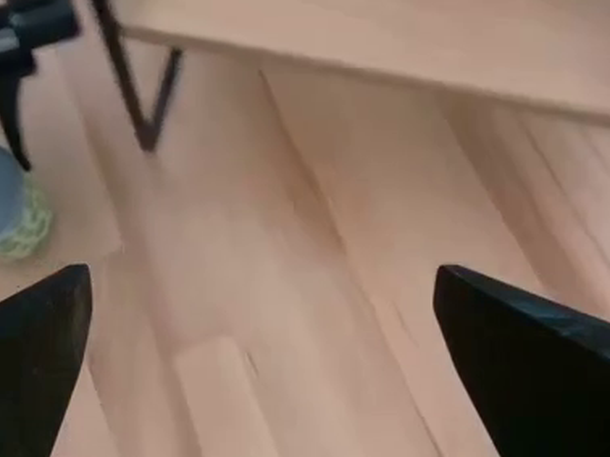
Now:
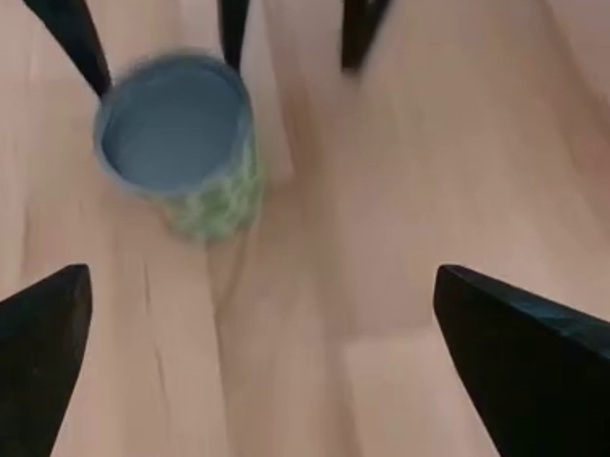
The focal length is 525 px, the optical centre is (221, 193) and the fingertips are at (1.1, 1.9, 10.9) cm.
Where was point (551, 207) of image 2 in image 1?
[284, 240]
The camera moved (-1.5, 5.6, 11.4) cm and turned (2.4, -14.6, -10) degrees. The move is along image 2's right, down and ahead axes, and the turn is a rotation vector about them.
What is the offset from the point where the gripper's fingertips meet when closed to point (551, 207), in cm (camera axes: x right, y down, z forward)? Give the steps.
Match in image 1: (284, 240)
Lens distortion: small
With the camera's turn undone = (284, 240) rotated by (-2.4, 14.6, 10) degrees = (415, 289)
Shift in x = 415 − 551 = -136 px
Pixels from centre = 415 − 221 = 194 px
Depth = (focal length × move right − pixels from centre × move ahead) / shift = (525 × (-1.5) − 194 × 11.4) / (-136) = (-787.5 − 2211.6) / (-136) = -2999.1 / (-136) = 22.1 cm
Right of the camera = (x − centre x) × depth / focal length = (551 − 221) × 22.1 / 525 = 13.9 cm
Down from the camera = (y − centre y) × depth / focal length = (207 − 193) × 22.1 / 525 = 0.6 cm
From the fingertips = (right, down, depth) − fingertips = (13.9, 0.6, 22.1) − (1.1, 1.9, 10.9) = (12.8, -1.3, 11.2) cm
Would closing now pinch that exact spot? no
